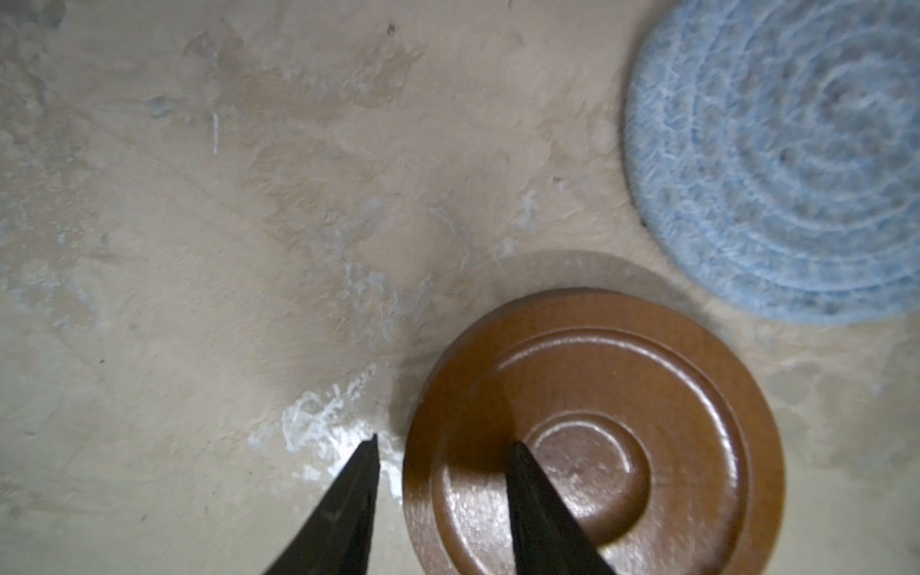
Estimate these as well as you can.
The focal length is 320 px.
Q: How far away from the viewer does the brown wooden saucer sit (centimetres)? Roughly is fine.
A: Approximately 9 cm
